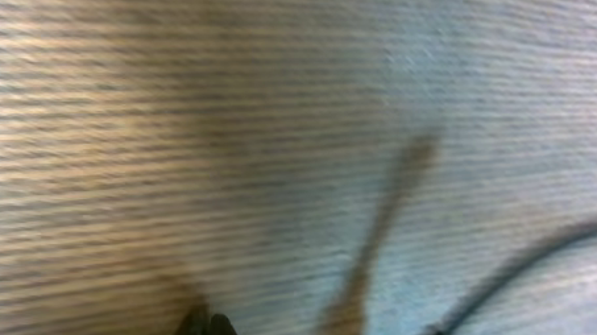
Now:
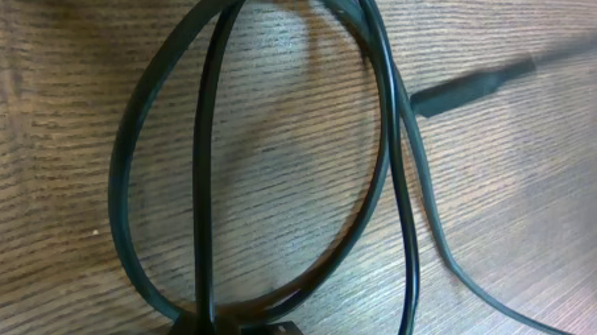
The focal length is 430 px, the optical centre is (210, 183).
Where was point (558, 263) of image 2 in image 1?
out of view
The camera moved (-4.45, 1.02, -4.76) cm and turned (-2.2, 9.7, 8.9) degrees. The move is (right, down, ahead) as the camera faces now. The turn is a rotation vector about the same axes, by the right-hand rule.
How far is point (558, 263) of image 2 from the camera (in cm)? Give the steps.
Same point in image 1: out of view, so can't triangulate
Depth ~ 30.6 cm
